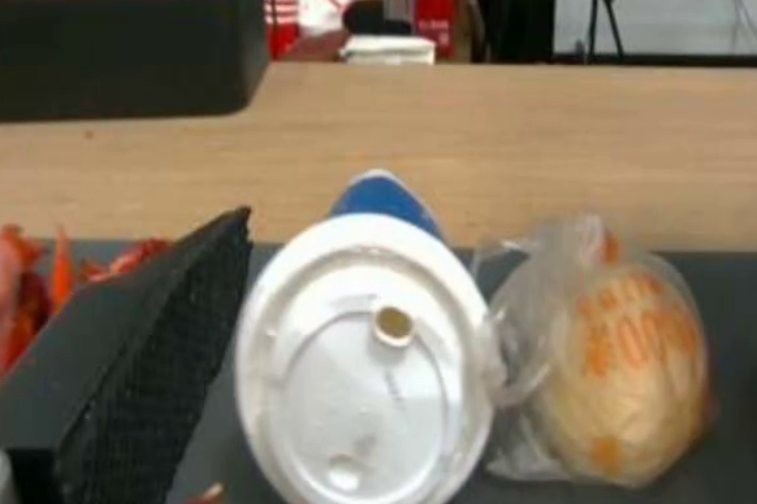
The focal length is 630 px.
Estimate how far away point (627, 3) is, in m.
2.659
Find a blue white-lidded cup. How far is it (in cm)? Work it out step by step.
Location: (363, 390)
Endpoints: (234, 372), (497, 372)
Apparent size = 497 - 234 = 263 px
True size ≈ 8.7 cm
Depth = focal length × true size / apparent size = 630 × 8.7 / 263 = 20.8 cm
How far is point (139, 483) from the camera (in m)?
0.081
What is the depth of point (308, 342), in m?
0.202
